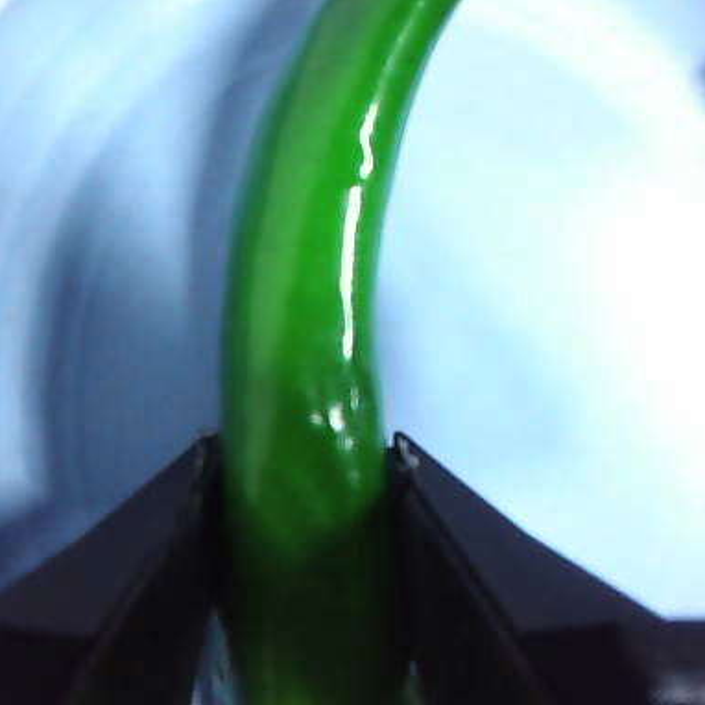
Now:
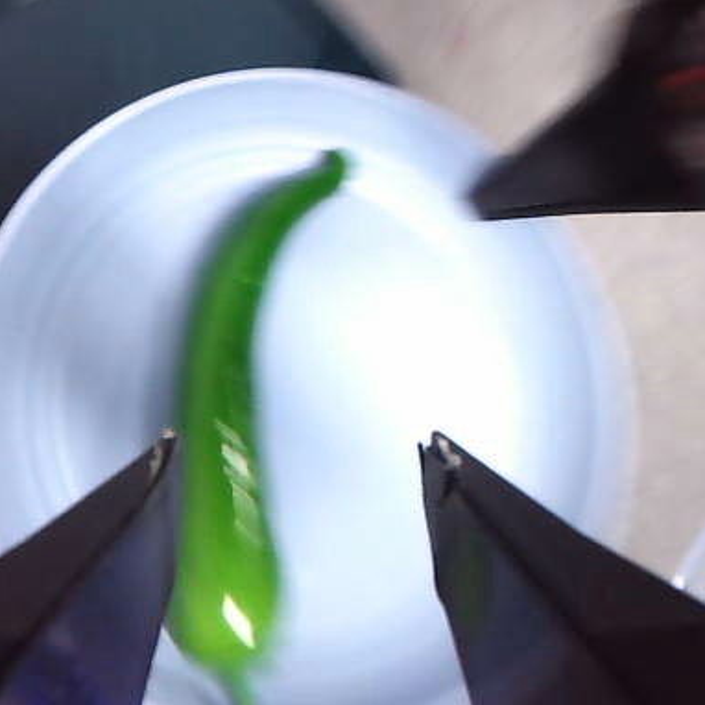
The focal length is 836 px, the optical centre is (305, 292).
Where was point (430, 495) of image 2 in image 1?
on the gripper
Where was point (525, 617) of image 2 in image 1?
on the gripper
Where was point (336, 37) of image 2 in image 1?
out of view
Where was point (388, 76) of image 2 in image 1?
out of view
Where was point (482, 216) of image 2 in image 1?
out of view
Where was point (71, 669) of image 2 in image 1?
on the gripper
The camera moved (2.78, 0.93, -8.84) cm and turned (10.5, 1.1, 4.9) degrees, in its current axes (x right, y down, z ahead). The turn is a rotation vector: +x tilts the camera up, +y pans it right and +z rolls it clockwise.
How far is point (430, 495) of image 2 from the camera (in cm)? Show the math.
Same point in image 1: it moves with the camera, so can't triangulate
Depth ≈ 12.3 cm
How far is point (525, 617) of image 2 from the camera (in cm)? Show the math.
Same point in image 1: it moves with the camera, so can't triangulate
Depth ≈ 8.9 cm
